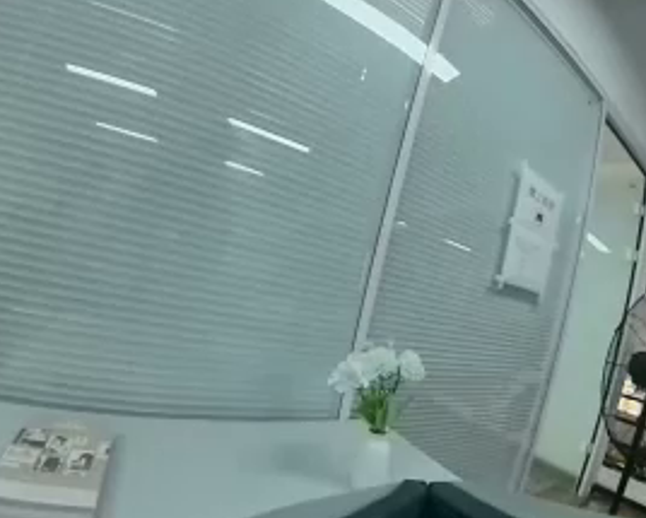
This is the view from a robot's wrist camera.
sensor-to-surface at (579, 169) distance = 56 in.
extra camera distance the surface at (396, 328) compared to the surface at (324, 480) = 16 in.
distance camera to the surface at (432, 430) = 44 in.
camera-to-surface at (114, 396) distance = 30 in.
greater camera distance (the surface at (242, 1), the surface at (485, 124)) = The surface at (485, 124).
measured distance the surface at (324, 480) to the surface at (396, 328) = 20 in.
